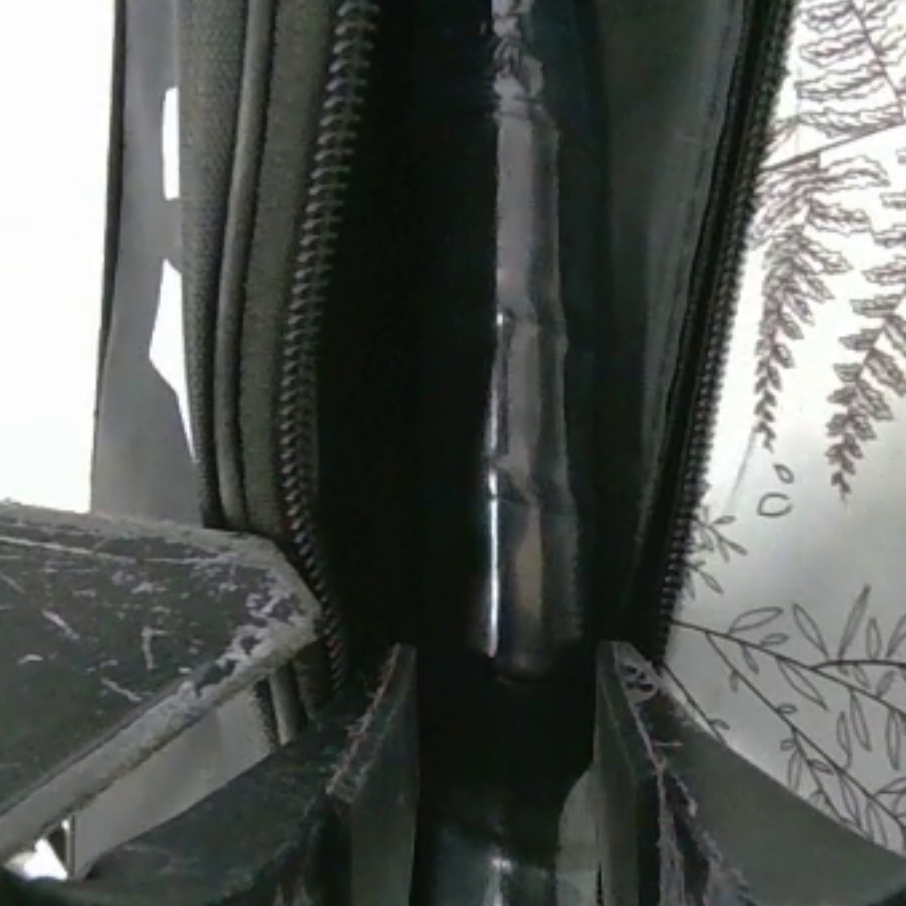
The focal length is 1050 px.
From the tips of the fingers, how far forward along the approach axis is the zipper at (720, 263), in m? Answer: 0.035 m.
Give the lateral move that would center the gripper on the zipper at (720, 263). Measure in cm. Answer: 2.9 cm right.
